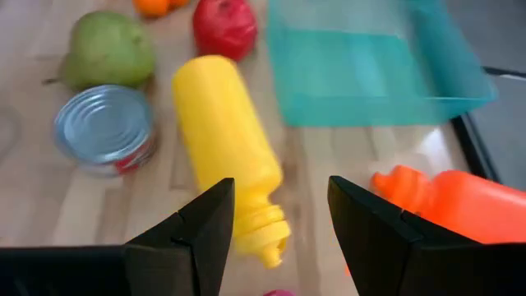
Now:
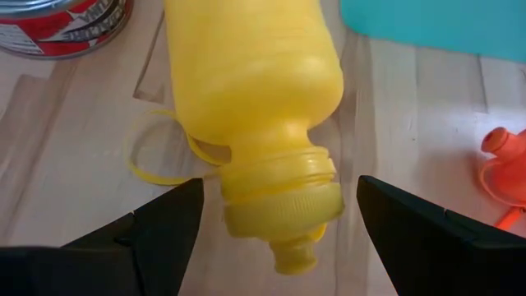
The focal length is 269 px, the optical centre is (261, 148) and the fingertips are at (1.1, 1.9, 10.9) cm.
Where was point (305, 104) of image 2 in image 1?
[263, 188]
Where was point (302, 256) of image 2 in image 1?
[274, 258]
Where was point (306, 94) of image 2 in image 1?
[262, 183]
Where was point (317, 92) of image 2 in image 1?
[267, 181]
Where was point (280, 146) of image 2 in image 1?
[255, 207]
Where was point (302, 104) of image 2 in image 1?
[262, 188]
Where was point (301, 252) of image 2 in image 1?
[273, 257]
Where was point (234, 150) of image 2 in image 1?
[234, 212]
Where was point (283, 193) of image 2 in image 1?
[260, 229]
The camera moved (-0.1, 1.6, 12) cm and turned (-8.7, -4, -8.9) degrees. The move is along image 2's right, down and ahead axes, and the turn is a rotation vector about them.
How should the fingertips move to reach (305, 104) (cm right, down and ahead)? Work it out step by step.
Same point in image 1: (263, 188)
Lens distortion: small
Without the rotation = (263, 188) rotated by (8.7, 4, 8.9) degrees = (279, 148)
Disparity in y = 148 - 104 = 44 px
Pixels from centre = 148 - 148 = 0 px
Depth = (focal length * move down - pixels from centre * move ahead) / disparity = (269 * 1.6 - 0 * 12) / 44 = (430.4 - 0) / 44 = 430.4 / 44 = 9.8 cm
Right of the camera = (x - centre x) * depth / focal length = (305 - 261) * 9.8 / 269 = 1.6 cm
Down from the camera = (y - centre y) * depth / focal length = (104 - 148) * 9.8 / 269 = -1.6 cm
Offset = (right, down, depth) - fingertips = (1.6, -1.6, 9.8) - (1.1, 1.9, 10.9) = (0.5, -3.5, -1.1) cm
Between the fingers? no
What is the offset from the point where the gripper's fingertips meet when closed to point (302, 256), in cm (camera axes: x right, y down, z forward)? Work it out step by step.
Same point in image 1: (274, 258)
Lens distortion: too large to triangulate
Depth ≈ 9.6 cm
Right of the camera = (x - centre x) * depth / focal length = (302 - 261) * 9.6 / 269 = 1.5 cm
Down from the camera = (y - centre y) * depth / focal length = (256 - 148) * 9.6 / 269 = 3.9 cm
Offset = (right, down, depth) - fingertips = (1.5, 3.9, 9.6) - (1.1, 1.9, 10.9) = (0.4, 2.0, -1.3) cm
Between the fingers? maybe
